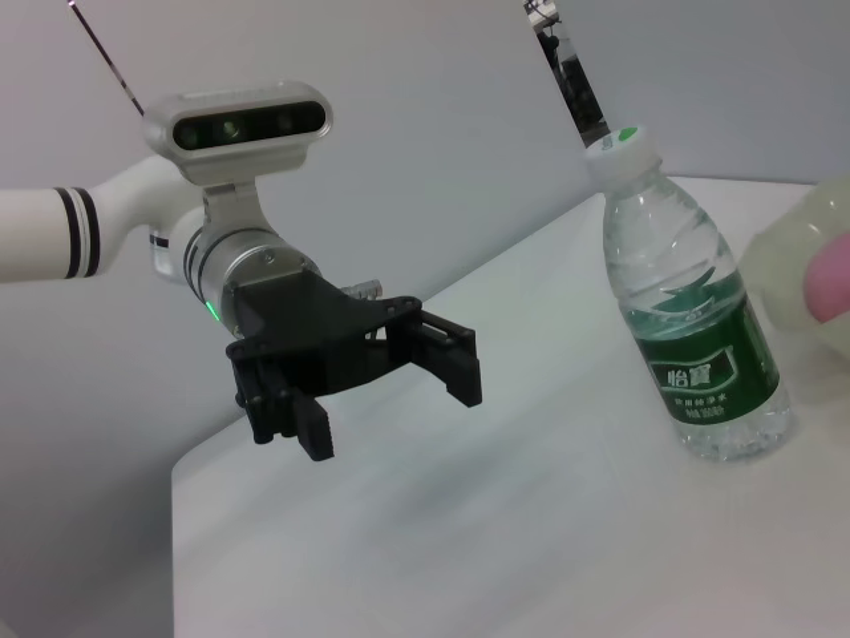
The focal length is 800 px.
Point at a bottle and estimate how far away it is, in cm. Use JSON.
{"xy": [678, 286], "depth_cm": 39.0}
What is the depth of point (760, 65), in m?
0.653
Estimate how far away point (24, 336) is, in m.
0.773
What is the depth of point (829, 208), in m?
0.525
